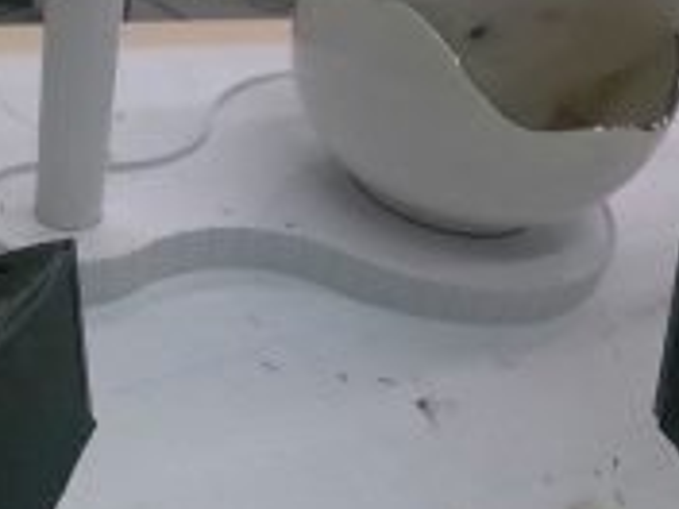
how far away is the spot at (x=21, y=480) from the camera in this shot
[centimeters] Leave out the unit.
8.4

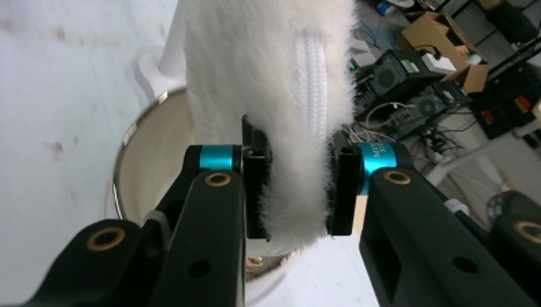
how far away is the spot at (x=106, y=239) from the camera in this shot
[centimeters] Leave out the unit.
5.7

